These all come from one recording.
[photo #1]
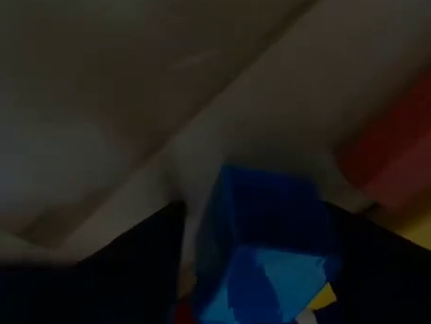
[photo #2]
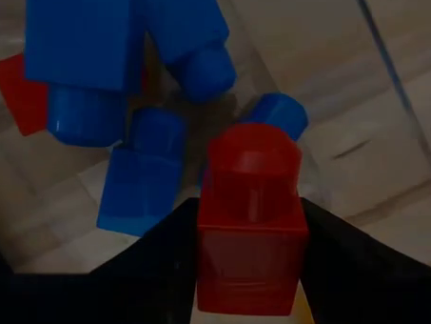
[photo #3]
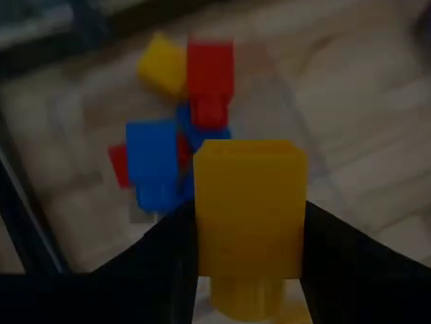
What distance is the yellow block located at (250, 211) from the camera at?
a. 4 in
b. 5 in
a.
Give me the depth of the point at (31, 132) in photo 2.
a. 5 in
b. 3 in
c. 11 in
a.
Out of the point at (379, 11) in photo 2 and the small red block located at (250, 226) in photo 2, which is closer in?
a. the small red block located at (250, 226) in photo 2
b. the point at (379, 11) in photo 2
a.
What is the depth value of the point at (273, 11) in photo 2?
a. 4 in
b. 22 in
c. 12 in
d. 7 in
d.
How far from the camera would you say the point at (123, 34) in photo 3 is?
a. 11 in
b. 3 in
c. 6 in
a.
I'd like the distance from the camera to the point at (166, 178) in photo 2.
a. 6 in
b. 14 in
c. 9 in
a.
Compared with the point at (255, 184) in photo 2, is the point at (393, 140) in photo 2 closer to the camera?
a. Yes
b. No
b.
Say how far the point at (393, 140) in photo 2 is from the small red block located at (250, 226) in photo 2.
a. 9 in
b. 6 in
b.
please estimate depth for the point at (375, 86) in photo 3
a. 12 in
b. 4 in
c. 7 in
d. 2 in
a.
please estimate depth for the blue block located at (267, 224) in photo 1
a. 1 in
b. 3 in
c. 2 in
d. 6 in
b.
